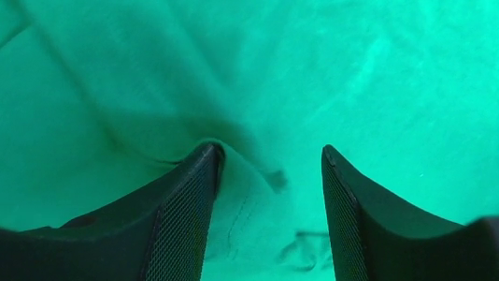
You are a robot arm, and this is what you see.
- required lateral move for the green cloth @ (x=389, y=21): right
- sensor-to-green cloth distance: 23.0 centimeters
